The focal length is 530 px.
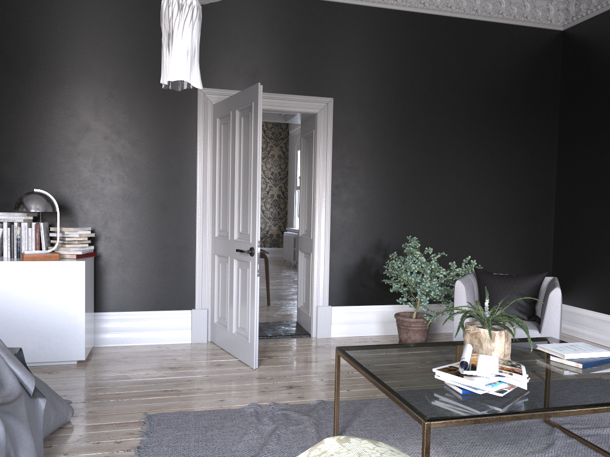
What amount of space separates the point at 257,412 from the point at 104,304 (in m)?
2.35

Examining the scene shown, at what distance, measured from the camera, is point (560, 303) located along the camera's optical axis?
13.2 ft

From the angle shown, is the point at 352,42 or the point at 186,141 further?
the point at 352,42

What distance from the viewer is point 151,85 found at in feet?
16.7

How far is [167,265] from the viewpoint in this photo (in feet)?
17.1

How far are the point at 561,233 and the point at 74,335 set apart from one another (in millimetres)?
5315

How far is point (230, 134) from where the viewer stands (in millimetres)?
4904

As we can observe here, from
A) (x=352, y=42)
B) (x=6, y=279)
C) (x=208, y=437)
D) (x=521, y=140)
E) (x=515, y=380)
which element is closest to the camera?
(x=515, y=380)

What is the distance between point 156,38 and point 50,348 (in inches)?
118

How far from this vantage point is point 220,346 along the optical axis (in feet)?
16.8

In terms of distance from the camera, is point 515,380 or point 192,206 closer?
point 515,380

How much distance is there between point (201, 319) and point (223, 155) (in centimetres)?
165

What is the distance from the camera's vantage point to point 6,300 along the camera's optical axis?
14.0ft

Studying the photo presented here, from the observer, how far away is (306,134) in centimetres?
590

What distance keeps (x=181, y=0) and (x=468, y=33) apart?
4.57 meters

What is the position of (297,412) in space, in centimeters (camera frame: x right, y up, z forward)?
(-5, -114, 347)

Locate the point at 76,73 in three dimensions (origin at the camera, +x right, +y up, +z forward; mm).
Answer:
(-2123, 1540, 4909)

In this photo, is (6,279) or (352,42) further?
(352,42)

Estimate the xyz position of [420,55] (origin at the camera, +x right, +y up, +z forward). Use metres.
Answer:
(1.26, 2.01, 5.76)

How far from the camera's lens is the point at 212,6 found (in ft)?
17.0

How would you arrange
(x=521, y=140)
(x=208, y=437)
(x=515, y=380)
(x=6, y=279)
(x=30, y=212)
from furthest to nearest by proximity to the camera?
(x=521, y=140), (x=30, y=212), (x=6, y=279), (x=208, y=437), (x=515, y=380)

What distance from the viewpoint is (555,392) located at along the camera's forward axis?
2304mm

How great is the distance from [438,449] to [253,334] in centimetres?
191
